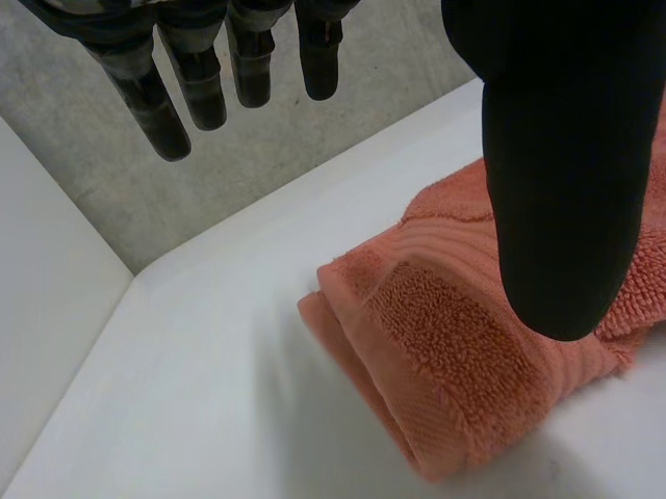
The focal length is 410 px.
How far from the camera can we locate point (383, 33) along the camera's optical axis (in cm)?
60.1

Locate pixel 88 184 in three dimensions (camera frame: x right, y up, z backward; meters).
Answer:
(-0.358, 0.100, -0.593)

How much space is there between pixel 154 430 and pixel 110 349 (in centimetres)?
19.2

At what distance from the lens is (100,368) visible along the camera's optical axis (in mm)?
378

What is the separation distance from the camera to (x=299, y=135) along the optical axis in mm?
628

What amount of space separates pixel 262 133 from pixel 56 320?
0.37 m

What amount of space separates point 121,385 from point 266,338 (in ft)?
0.47

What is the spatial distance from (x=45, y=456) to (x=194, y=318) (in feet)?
0.47

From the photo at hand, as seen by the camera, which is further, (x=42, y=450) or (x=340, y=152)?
(x=340, y=152)

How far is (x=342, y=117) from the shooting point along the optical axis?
63.1 centimetres

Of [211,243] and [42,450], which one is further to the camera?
[211,243]

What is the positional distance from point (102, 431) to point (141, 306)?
223mm

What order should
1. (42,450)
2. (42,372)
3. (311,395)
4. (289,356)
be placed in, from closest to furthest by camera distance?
(311,395)
(289,356)
(42,450)
(42,372)

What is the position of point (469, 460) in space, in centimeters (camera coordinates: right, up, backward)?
(4.4, -6.7, -13.1)

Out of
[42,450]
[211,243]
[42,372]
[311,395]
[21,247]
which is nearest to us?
[311,395]

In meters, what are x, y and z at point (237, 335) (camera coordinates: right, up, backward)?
(-0.072, -0.061, -0.304)

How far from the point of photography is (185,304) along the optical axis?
0.41 m

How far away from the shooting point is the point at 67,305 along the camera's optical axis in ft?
1.47

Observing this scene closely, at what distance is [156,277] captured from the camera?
56.1cm

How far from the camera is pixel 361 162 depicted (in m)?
0.55

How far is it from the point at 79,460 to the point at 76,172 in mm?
456

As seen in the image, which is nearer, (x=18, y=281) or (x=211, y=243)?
(x=18, y=281)

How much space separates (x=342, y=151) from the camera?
650mm
